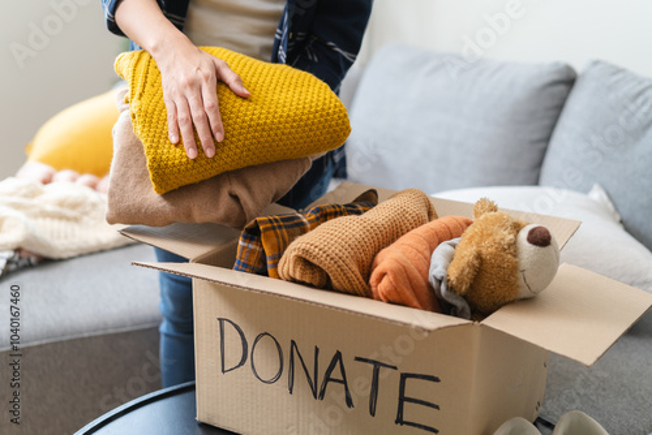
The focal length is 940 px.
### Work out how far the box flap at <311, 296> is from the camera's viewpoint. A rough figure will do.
Around 103 centimetres

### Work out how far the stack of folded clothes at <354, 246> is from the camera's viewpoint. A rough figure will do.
Around 109 centimetres

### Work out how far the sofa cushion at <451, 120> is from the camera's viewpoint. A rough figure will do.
Around 221 centimetres

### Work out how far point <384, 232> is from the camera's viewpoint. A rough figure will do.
Around 114 centimetres

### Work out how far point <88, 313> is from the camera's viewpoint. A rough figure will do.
Around 184 centimetres

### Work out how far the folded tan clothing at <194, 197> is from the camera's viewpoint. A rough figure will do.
Around 121 centimetres

